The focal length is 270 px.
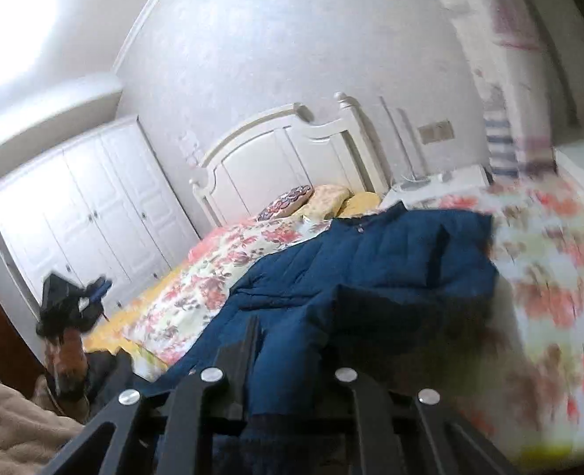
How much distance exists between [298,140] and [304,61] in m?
0.48

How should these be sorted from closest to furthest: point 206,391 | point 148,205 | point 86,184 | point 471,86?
point 206,391, point 471,86, point 86,184, point 148,205

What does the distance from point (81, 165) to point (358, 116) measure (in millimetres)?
2335

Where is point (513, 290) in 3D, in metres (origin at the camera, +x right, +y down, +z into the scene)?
(0.297, 0.064, 0.270)

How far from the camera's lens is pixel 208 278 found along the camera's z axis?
0.76 metres

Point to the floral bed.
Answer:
(567,274)

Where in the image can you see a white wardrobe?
[83,213]

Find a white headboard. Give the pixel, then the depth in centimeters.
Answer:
(289, 155), 164.4 centimeters

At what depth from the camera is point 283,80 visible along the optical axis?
56.00 inches

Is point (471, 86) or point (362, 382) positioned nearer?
point (362, 382)

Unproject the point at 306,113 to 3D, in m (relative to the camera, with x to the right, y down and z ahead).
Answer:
(0.092, -0.722, 1.469)

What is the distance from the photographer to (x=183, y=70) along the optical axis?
5.662ft

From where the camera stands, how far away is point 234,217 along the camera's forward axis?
2.24m

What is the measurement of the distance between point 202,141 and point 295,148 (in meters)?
0.90

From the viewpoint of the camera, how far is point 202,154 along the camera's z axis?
211.7 centimetres

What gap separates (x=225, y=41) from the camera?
142.6 centimetres

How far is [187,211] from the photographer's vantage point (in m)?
2.65

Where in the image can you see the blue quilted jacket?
(369, 266)

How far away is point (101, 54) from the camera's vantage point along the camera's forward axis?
1.86 metres

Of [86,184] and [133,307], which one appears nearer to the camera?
[133,307]

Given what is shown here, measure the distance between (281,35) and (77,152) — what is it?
203.8cm
